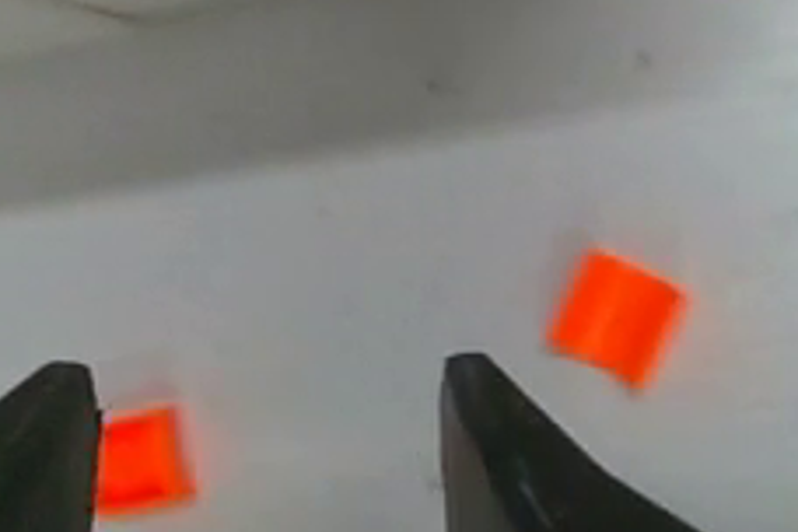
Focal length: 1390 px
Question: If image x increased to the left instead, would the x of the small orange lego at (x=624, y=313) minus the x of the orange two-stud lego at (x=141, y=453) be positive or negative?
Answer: Negative.

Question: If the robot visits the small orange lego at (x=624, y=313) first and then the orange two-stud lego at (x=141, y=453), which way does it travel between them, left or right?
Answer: Left.

